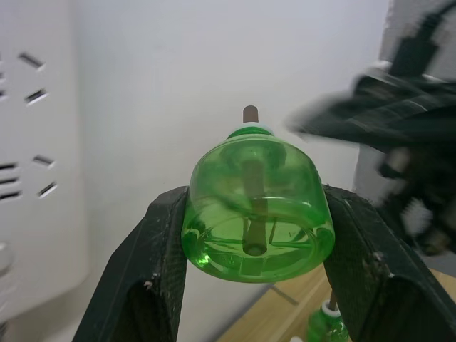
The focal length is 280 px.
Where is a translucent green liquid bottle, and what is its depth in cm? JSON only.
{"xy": [258, 224], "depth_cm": 7.3}
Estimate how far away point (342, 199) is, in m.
0.078
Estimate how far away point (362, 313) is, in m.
0.064
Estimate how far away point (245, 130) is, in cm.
10.6
